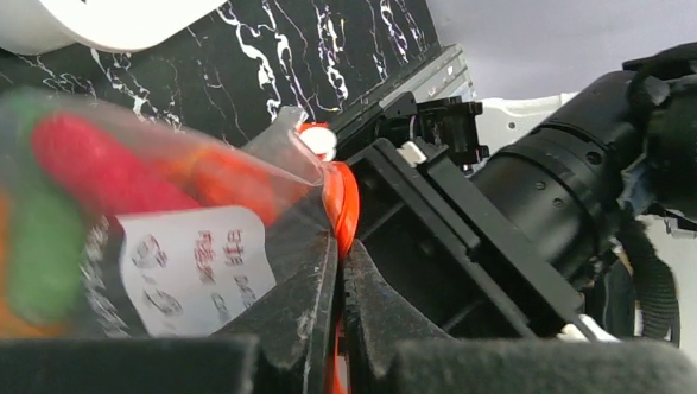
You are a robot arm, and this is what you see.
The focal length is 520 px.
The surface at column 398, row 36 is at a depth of 709 mm.
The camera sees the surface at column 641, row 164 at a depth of 202 mm.
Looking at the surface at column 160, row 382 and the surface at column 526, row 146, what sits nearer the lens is the surface at column 160, row 382.
